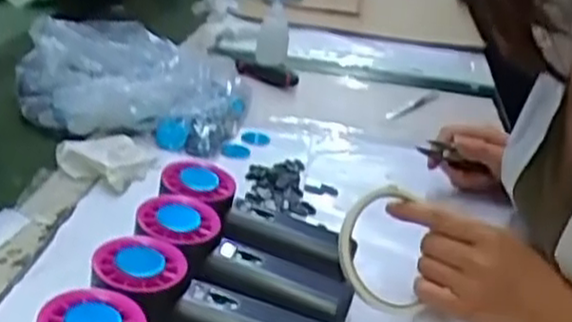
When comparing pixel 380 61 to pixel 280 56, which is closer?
pixel 280 56

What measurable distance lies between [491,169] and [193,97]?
298 millimetres

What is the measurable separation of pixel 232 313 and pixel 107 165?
0.248 m

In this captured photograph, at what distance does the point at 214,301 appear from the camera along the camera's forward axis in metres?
0.455

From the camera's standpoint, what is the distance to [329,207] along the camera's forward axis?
0.670 metres

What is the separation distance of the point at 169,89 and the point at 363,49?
1.605ft

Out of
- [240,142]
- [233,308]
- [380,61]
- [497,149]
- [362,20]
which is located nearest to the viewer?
[233,308]

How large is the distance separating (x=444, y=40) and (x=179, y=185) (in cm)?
71.4

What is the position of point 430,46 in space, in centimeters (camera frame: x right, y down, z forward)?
(22.7, -18.0, 115.7)

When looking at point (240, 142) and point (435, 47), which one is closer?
point (240, 142)

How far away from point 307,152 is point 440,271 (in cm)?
27.2

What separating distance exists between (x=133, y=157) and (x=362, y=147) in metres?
0.225

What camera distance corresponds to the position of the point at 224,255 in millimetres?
501

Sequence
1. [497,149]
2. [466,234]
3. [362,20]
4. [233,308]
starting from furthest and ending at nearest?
[362,20]
[497,149]
[466,234]
[233,308]

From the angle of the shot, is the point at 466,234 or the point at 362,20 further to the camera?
the point at 362,20

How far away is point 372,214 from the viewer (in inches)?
24.93

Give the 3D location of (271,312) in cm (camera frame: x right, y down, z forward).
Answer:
(-0.9, 9.3, 45.1)

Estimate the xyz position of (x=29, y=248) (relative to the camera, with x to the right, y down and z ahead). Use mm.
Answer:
(-190, 65, 546)

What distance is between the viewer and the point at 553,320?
0.492 meters

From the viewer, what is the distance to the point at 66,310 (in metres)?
0.401

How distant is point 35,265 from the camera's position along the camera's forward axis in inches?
20.67

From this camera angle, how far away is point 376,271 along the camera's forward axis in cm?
57.6

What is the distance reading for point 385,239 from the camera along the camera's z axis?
612 mm
